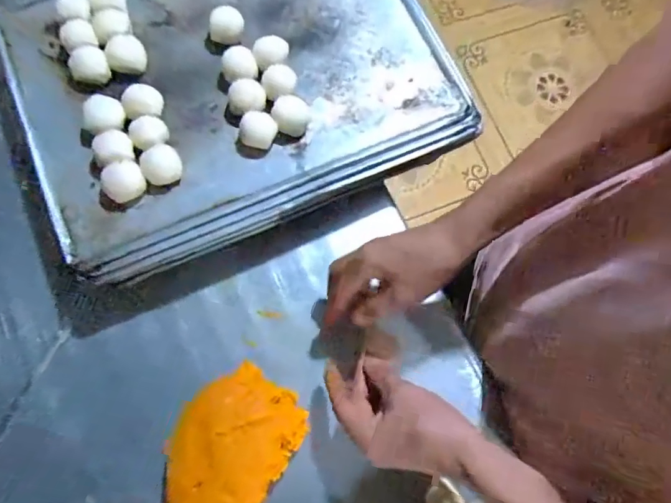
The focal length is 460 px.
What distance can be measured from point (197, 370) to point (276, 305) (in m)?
0.117

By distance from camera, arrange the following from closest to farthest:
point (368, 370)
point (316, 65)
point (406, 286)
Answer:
point (406, 286)
point (368, 370)
point (316, 65)

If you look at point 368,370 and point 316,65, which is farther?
point 316,65

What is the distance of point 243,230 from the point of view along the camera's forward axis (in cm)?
49.8

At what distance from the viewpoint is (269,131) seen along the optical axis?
1.586ft

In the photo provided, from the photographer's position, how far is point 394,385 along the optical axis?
43.9 cm

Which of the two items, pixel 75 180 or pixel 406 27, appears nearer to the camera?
pixel 75 180

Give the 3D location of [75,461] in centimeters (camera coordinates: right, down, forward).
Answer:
(-26.8, 21.6, 47.8)

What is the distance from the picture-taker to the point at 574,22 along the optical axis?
158.1cm

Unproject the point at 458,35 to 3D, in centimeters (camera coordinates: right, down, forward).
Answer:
(42.5, -74.8, 160.7)

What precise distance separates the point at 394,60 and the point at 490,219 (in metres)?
0.246

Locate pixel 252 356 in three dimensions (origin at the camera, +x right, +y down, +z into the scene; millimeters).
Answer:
(-98, 124, 548)

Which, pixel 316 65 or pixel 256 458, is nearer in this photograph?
pixel 256 458

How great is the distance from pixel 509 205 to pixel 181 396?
1.320 feet

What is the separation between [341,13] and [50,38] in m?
0.324

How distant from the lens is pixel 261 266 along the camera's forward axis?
1.764 feet

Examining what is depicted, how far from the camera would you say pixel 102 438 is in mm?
493

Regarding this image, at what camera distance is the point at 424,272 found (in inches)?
16.23

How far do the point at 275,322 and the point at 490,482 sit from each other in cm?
28.4

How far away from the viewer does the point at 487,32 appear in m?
1.594

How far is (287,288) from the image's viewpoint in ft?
1.772

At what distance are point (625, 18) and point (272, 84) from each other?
1.598 metres

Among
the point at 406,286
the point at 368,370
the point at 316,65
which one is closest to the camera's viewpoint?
the point at 406,286
